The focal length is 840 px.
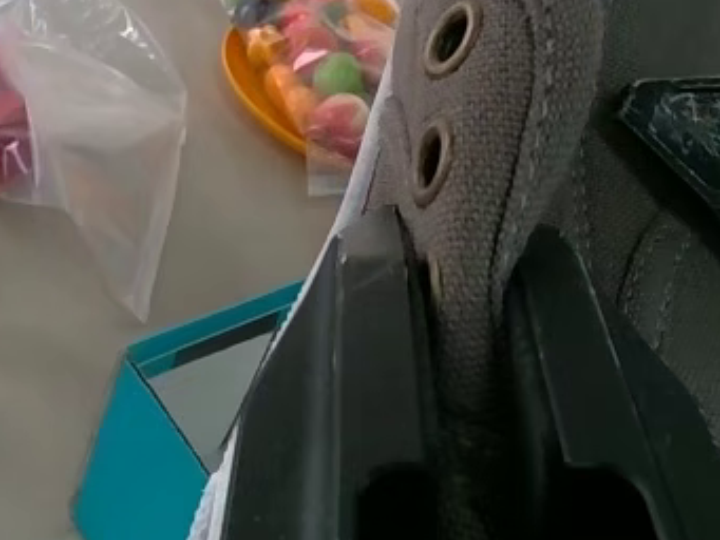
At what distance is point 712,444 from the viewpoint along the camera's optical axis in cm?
6.6

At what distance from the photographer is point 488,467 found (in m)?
0.07

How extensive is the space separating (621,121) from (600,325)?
1.91 inches

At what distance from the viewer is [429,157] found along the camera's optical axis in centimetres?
8.3

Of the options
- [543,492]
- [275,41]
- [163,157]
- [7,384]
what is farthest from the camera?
[275,41]

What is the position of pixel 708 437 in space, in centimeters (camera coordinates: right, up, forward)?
(2.7, -1.3, 6.6)

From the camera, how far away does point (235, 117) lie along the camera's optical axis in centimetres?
49.3

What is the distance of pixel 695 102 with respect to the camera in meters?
0.11

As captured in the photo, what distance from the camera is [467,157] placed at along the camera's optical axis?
0.08 m

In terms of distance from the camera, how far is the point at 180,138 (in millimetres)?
440

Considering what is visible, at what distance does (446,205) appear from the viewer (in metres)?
0.08

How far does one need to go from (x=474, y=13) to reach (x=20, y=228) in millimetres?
337

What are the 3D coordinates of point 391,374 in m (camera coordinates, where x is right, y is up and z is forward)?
(0.002, -0.008, 0.064)

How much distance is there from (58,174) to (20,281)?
52 millimetres

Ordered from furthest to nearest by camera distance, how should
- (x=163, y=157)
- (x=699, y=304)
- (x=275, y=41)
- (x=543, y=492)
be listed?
(x=275, y=41) → (x=163, y=157) → (x=699, y=304) → (x=543, y=492)

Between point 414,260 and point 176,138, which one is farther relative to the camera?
point 176,138

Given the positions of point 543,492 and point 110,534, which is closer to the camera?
point 543,492

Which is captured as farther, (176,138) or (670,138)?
(176,138)

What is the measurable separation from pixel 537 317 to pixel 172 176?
376 millimetres

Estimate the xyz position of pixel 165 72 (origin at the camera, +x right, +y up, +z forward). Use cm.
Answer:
(-10.3, 10.5, 43.5)

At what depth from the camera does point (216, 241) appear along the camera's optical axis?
415 mm

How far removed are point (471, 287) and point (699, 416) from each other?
0.02 m

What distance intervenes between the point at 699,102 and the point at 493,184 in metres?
0.05
